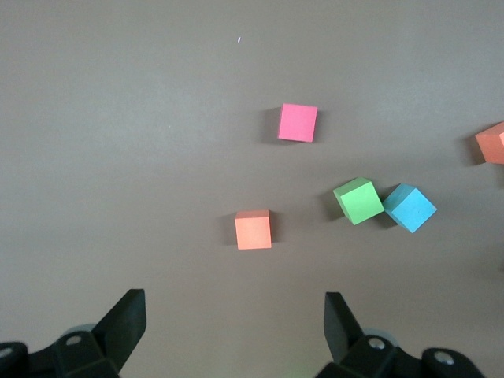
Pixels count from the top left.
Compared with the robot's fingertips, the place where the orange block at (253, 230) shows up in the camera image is higher.
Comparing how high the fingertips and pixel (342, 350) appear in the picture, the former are higher.
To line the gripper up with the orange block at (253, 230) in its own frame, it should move 0.7 centimeters to the right and 4.2 centimeters down.
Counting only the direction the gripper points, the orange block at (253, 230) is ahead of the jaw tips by 39.5 centimeters.
